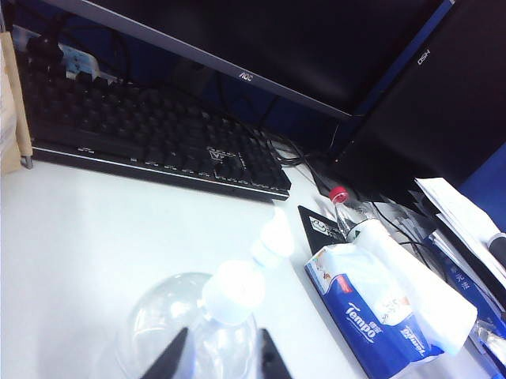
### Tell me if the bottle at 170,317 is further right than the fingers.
No

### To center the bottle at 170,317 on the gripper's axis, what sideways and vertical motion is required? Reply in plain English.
Aligning the claw with the bottle at 170,317 in gripper coordinates takes 43 millimetres left and 85 millimetres down.

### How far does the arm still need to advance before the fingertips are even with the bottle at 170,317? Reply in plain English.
Measured along the approach axis, the fingertips are short of the bottle at 170,317 by 80 millimetres.

